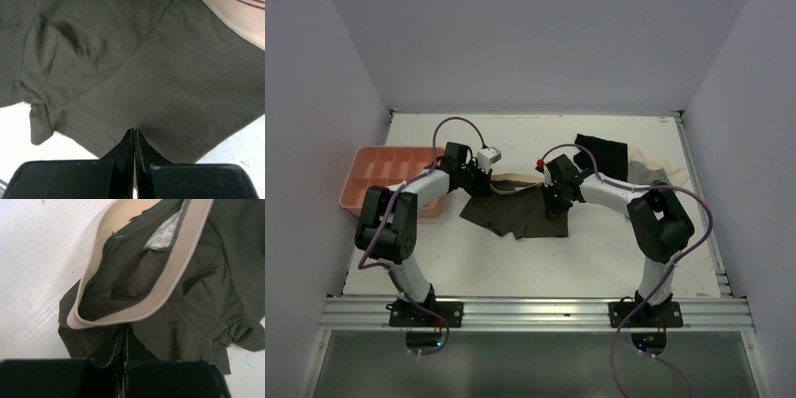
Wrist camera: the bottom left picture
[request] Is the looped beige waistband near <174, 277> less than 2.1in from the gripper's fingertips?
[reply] No
